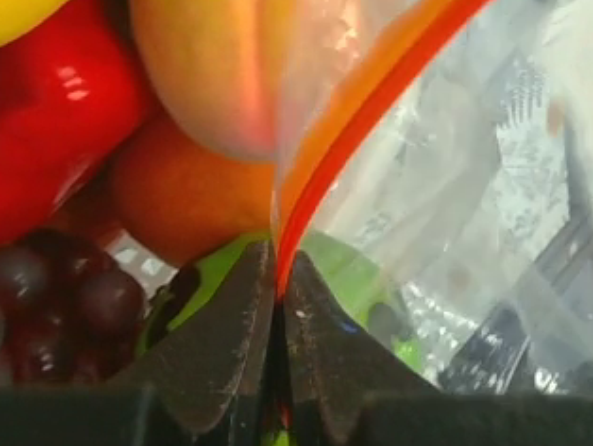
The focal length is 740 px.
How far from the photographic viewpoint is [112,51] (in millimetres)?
184

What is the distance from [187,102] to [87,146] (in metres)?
0.03

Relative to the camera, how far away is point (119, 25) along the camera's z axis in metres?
0.19

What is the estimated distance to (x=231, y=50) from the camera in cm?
17.0

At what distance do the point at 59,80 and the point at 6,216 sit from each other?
3.6 cm

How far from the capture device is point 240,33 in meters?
0.17

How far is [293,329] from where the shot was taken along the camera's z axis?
3.92 inches

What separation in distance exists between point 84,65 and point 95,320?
0.08 metres

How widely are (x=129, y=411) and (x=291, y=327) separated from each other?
6.7 cm

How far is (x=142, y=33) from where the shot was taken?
0.596ft

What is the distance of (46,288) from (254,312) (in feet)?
0.38

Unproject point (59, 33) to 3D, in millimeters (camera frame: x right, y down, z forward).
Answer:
(-56, -45, 170)

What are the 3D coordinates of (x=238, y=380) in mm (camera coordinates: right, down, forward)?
(-6, 17, 82)

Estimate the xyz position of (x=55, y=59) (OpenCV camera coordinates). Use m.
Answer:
(-0.056, -0.038, 0.169)

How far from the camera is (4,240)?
191mm

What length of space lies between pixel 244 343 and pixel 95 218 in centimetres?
17.2

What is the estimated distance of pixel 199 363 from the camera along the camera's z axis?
0.09m

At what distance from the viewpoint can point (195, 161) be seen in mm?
228
